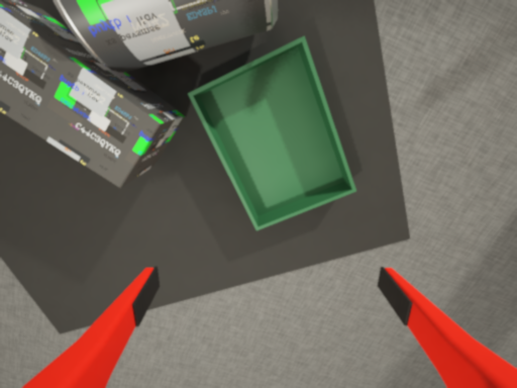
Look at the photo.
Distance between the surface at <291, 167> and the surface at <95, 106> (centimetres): 14.7
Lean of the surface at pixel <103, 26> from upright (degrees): 55
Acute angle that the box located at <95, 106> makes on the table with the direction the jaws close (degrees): 37
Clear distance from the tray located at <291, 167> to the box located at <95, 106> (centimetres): 1.5
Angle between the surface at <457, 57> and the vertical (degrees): 90
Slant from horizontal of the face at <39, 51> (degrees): 0
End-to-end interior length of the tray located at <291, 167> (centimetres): 11.4
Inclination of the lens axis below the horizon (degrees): 70
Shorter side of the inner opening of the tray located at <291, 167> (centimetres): 8.3
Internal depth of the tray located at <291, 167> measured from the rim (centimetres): 2.2
